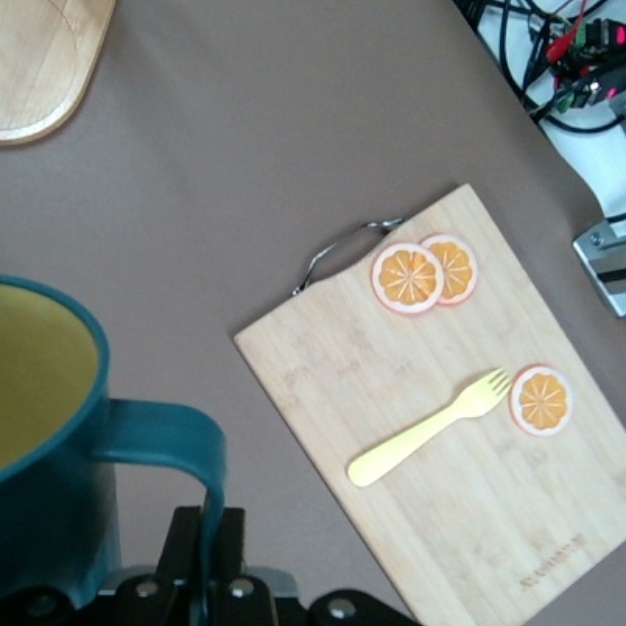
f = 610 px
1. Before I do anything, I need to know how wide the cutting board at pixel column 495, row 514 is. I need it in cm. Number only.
24.0
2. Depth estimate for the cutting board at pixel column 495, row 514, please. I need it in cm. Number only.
49.4
